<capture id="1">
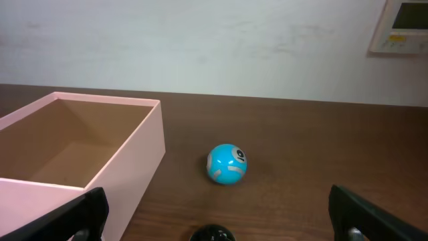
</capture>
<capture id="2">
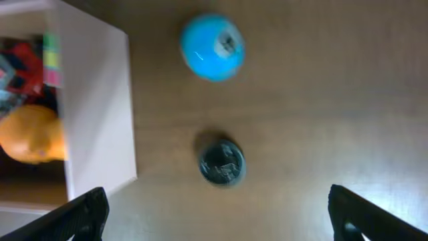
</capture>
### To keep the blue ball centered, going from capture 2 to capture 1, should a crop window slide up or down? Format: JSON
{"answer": "down"}

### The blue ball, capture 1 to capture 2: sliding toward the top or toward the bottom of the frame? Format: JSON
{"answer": "toward the top"}

